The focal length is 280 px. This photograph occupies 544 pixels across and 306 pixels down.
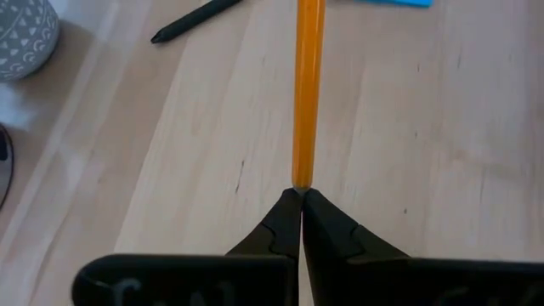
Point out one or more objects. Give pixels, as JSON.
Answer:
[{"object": "orange pencil", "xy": [306, 93]}]

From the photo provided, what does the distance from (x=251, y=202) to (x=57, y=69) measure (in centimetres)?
21.5

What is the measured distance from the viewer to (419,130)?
6.59 inches

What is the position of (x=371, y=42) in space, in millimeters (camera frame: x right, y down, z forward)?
(67, -80, 191)

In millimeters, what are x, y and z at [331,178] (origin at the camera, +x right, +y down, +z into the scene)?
(35, 14, 169)

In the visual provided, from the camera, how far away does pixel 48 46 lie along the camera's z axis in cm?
23.2

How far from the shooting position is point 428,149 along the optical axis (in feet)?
0.535

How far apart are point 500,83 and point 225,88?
0.177 metres

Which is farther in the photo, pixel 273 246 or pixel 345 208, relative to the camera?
pixel 345 208

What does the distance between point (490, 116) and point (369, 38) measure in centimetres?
9.1

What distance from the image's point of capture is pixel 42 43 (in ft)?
0.743

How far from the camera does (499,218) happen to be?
0.480ft

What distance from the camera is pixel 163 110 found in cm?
20.6

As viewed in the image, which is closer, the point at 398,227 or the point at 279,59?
the point at 398,227

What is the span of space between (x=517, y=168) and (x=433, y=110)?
0.054m

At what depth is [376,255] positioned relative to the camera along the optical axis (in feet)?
0.195

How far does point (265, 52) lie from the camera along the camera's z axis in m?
0.205

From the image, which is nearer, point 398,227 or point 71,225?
point 398,227
